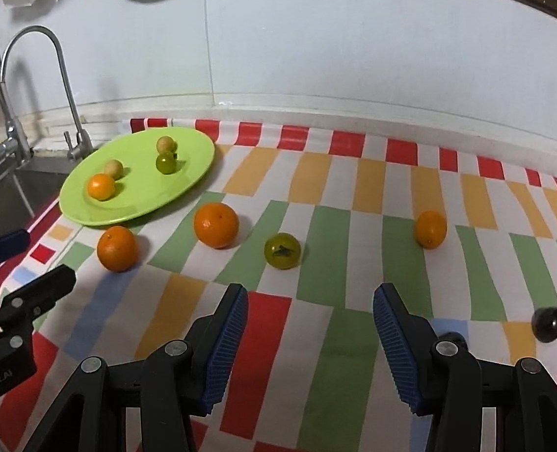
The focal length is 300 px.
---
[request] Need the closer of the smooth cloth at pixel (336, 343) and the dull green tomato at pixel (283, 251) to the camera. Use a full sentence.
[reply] Of the dull green tomato at pixel (283, 251) and the smooth cloth at pixel (336, 343), the one nearer the lens is the smooth cloth.
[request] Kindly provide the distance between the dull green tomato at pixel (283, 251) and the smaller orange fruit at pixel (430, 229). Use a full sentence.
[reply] The distance from the dull green tomato at pixel (283, 251) to the smaller orange fruit at pixel (430, 229) is 0.129 metres.
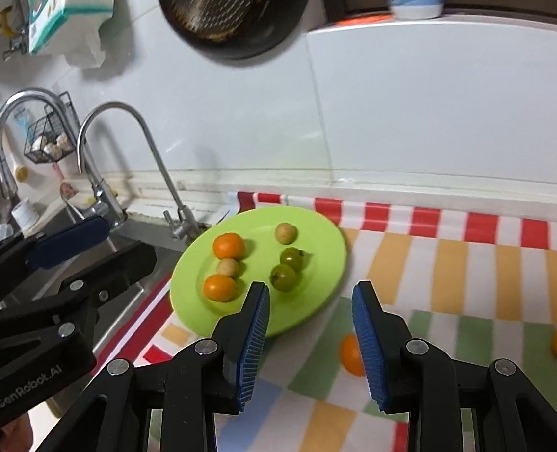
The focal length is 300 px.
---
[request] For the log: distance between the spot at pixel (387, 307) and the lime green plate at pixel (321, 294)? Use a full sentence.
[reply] distance from the spot at pixel (387, 307) to the lime green plate at pixel (321, 294) is roughly 0.067 metres
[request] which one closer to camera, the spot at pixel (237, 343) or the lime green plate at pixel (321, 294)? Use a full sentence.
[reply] The spot at pixel (237, 343) and the lime green plate at pixel (321, 294) differ in depth, and the closer of them is the spot at pixel (237, 343).
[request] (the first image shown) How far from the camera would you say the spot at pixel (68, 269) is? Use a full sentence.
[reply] Along the camera's viewing axis, the spot at pixel (68, 269) is 0.149 metres out.
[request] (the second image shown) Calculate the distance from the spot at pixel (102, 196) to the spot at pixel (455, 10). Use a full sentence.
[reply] The real-world distance between the spot at pixel (102, 196) and the spot at pixel (455, 10) is approximately 0.706 metres.
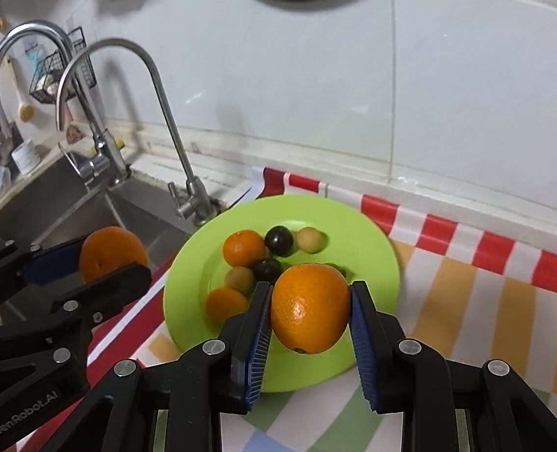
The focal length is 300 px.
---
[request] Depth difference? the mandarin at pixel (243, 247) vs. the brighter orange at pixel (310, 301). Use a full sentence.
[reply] The distance from the camera to the mandarin at pixel (243, 247) exceeds that to the brighter orange at pixel (310, 301) by 0.179 metres.
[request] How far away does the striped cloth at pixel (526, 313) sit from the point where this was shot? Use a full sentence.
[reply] Measured from the camera, the striped cloth at pixel (526, 313) is 0.199 metres away.
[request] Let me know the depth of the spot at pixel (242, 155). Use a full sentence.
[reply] The camera's distance to the spot at pixel (242, 155) comes out to 0.405 metres.
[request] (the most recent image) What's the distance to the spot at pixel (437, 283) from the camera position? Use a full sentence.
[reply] The camera's distance to the spot at pixel (437, 283) comes out to 0.250 metres.
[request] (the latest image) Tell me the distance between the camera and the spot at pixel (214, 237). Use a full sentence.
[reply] From the lens, the spot at pixel (214, 237) is about 0.325 metres away.
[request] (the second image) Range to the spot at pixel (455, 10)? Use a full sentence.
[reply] The estimated depth of the spot at pixel (455, 10) from the camera is 0.240 metres.
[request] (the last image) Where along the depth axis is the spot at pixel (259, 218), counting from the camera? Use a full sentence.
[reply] The z-distance from the camera to the spot at pixel (259, 218) is 0.336 metres.
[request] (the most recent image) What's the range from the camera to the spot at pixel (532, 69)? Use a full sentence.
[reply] From where the picture was taken, the spot at pixel (532, 69) is about 0.148 metres away.
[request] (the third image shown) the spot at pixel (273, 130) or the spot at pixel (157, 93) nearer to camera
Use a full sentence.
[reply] Depth-wise, of the spot at pixel (273, 130) and the spot at pixel (157, 93), the nearer is the spot at pixel (157, 93).
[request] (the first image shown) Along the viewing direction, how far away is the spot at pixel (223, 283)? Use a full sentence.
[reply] The image puts the spot at pixel (223, 283) at a depth of 0.240 metres.
